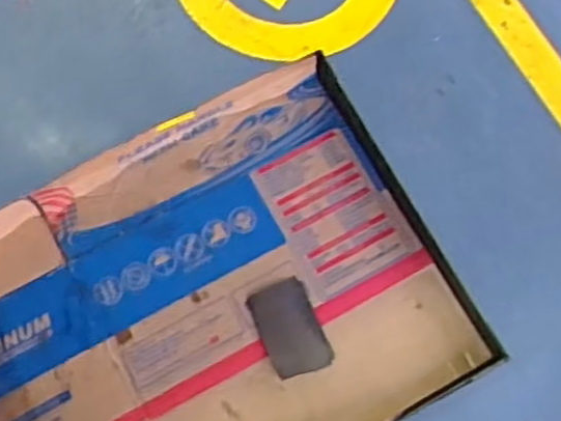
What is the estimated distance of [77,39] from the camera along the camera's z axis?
2.003m

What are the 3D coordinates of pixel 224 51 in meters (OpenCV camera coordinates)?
(-0.143, -0.407, 2.028)

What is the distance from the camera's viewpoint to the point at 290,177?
1014 millimetres

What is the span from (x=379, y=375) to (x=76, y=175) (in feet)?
1.484

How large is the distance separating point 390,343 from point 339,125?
289mm

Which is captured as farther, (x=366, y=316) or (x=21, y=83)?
(x=21, y=83)

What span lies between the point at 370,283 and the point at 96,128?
3.902 ft

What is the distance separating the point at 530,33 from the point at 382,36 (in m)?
0.365

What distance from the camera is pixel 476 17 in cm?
204.3

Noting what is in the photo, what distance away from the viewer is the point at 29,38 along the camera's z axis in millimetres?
1980

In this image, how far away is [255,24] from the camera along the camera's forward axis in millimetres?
2014

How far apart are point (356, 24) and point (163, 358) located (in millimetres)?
1292

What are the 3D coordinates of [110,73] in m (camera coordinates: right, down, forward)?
(-0.430, -0.347, 2.008)

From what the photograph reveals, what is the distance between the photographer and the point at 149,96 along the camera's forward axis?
200.5cm

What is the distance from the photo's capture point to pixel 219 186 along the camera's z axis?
3.343 ft

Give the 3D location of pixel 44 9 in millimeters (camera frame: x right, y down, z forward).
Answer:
(-590, -501, 1985)

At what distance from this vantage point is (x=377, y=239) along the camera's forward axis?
0.991 meters

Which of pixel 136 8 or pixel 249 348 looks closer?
pixel 249 348

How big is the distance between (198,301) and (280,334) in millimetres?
108

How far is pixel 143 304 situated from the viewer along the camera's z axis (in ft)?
3.155

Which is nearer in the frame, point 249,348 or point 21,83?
point 249,348
